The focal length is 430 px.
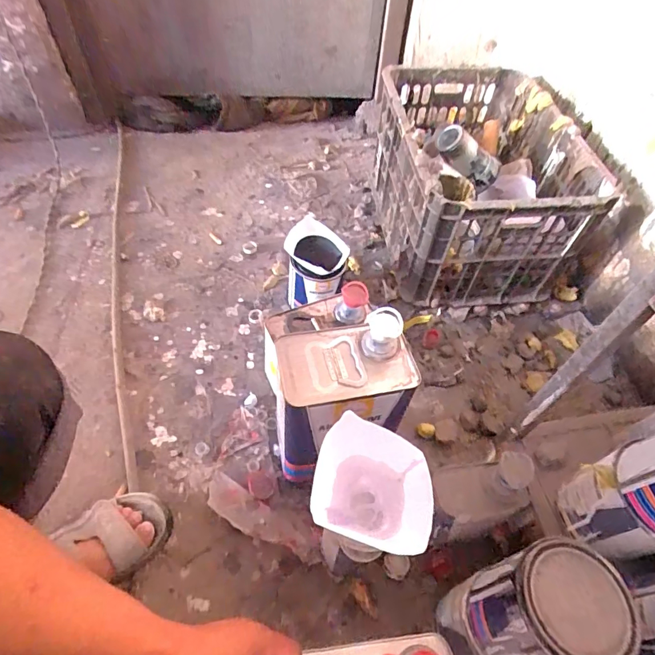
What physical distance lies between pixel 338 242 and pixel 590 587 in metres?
0.63

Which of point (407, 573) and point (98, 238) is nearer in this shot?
point (407, 573)

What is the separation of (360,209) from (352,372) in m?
0.70

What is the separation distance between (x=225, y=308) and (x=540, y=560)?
0.69m

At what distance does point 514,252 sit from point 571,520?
0.47m

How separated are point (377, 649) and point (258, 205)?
957 millimetres

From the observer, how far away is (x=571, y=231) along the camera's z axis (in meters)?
0.78

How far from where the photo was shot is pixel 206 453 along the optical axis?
71.6cm

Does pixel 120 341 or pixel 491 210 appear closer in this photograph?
pixel 491 210

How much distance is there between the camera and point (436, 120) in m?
1.07

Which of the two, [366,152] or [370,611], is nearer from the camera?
[370,611]

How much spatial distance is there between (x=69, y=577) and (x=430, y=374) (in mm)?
669

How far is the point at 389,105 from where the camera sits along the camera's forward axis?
3.144 ft

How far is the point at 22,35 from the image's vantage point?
3.189 feet

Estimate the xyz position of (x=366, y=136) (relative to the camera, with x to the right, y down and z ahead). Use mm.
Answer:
(122, -596, 1349)

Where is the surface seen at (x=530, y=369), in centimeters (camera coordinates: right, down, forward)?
(39.8, 8.2, 84.6)

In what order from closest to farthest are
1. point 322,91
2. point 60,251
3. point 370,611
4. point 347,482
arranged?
point 347,482
point 370,611
point 60,251
point 322,91

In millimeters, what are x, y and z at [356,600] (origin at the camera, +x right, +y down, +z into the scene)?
(41, 383, 606)

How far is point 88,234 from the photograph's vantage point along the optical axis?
3.260 ft

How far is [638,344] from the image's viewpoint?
2.598 ft

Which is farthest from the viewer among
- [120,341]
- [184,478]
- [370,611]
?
[120,341]

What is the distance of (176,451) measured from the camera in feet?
2.35

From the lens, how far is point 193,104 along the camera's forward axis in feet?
3.92
